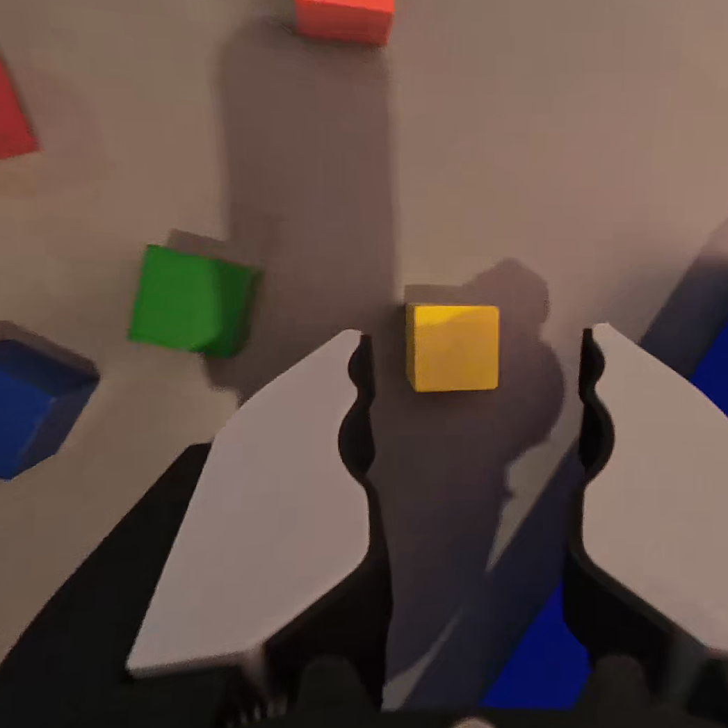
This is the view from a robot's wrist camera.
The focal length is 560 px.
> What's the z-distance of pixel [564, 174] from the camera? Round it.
Around 18 cm
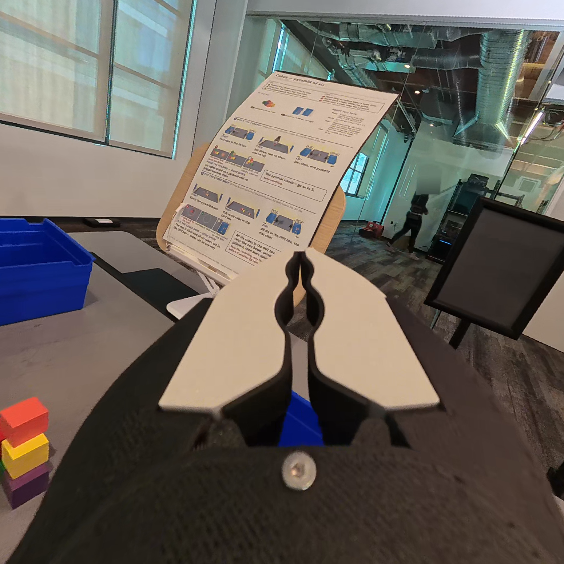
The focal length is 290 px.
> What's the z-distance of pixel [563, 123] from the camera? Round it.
Around 285 cm
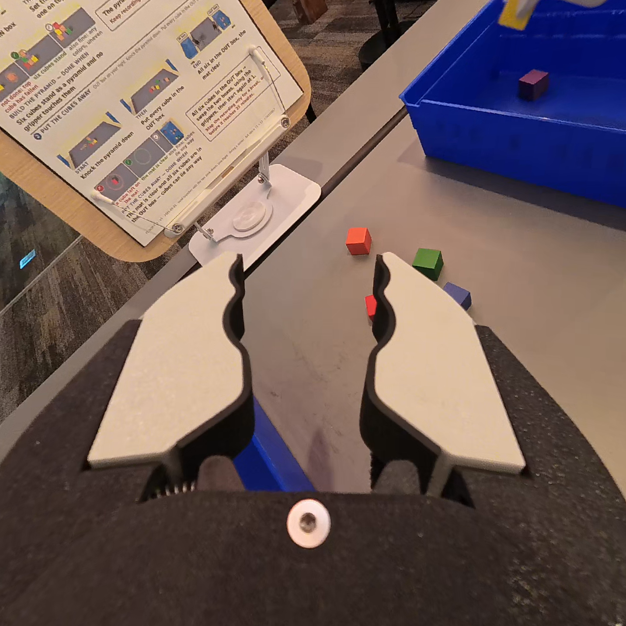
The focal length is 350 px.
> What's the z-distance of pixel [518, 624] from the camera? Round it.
Around 5 cm
